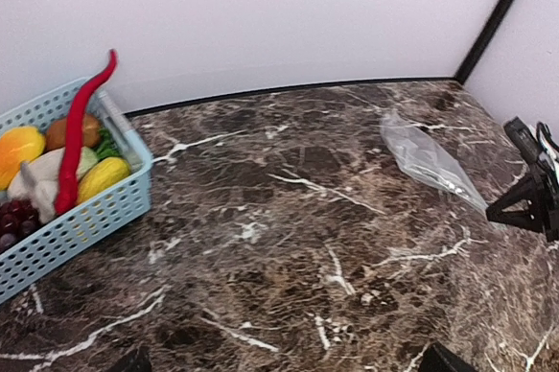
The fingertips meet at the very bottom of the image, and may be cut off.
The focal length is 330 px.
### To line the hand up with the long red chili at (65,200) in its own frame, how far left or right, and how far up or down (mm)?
224 millimeters to the left; 35 millimeters down

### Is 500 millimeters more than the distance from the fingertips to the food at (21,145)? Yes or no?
yes

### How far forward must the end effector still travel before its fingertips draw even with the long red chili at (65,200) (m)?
0.20 meters

